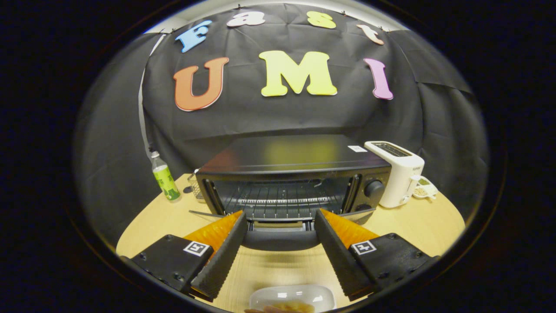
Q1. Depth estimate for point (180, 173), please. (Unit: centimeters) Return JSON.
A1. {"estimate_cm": 60.7}

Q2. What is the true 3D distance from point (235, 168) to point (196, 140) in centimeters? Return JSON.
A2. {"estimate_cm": 49.3}

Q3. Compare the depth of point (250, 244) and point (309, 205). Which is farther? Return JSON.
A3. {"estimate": "point (309, 205)"}

